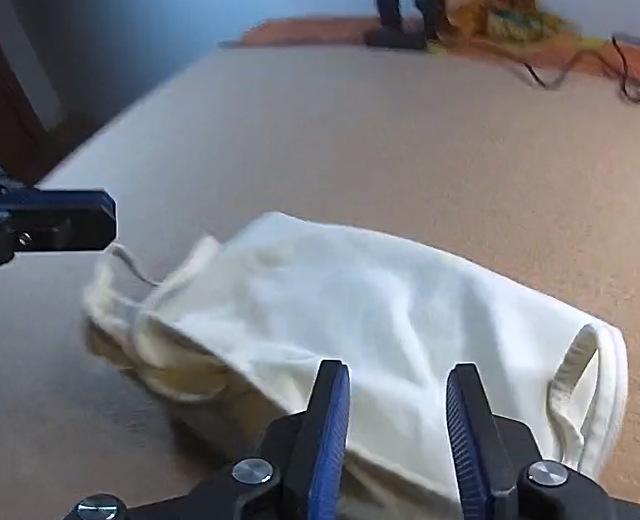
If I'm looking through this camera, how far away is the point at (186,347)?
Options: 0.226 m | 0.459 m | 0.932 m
0.226 m
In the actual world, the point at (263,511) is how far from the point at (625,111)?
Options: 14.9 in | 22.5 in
14.9 in
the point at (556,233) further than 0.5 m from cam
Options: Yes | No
No
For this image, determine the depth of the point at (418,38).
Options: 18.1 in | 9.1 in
18.1 in
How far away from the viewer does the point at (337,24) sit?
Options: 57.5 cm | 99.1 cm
57.5 cm
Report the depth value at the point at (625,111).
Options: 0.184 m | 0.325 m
0.325 m
